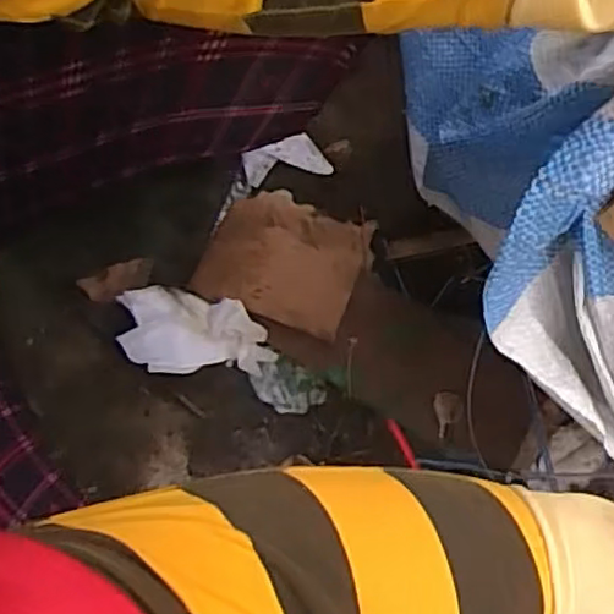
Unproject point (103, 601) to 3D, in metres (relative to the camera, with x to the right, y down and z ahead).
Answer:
(-0.076, 0.109, 0.298)

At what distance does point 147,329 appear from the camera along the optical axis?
2.302 ft

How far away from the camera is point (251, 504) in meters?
0.359

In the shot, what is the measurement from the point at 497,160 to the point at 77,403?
1.500ft

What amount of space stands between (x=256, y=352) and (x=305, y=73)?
1.233ft

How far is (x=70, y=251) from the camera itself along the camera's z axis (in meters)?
0.741

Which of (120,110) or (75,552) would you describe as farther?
(120,110)

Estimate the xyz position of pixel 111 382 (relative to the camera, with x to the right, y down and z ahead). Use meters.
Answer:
(-0.186, 0.071, 0.753)

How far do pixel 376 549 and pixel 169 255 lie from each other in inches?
17.61

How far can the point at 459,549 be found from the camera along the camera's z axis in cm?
38.9

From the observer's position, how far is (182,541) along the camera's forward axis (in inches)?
13.14

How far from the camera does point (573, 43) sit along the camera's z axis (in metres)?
0.487

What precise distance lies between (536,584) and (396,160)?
1.540 feet

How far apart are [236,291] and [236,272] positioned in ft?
0.064

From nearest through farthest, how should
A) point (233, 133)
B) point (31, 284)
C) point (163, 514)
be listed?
point (163, 514), point (233, 133), point (31, 284)

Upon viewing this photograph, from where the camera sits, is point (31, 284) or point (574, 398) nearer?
point (574, 398)

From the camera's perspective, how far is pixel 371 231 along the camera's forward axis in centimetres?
76.0

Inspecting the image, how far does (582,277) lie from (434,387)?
298mm

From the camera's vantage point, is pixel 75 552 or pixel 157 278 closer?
pixel 75 552

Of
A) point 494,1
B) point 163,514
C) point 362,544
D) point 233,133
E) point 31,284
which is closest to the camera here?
point 494,1

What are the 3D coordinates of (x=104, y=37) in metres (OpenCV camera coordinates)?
(-0.100, -0.133, 0.380)

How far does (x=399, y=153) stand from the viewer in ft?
2.513

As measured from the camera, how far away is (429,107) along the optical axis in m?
0.624
